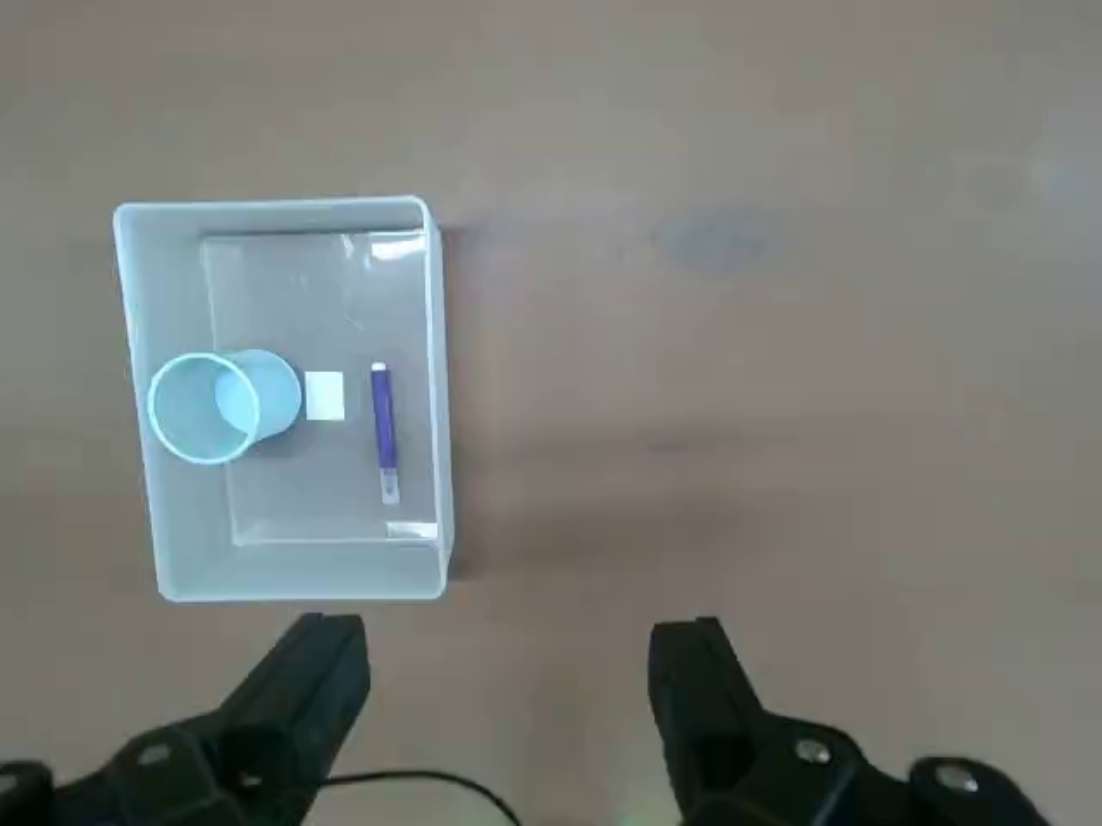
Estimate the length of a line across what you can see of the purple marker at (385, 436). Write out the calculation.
True size ≈ 13.5 cm
Edge pixels: (379, 361), (391, 502)
Size in the image = √((391 − 379)² + (502 − 361)²) = 142 px
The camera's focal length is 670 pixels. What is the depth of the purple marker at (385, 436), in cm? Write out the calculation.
Distance from the camera = focal length × true size / size in the image = 670 × 13.5 / 142 = 63.7 cm
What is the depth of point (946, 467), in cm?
63.1
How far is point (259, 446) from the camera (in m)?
0.633
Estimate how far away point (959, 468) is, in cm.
63.1
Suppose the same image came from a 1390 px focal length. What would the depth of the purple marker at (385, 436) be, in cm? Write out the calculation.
Distance from the camera = focal length × true size / size in the image = 1390 × 13.5 / 142 = 132.1 cm
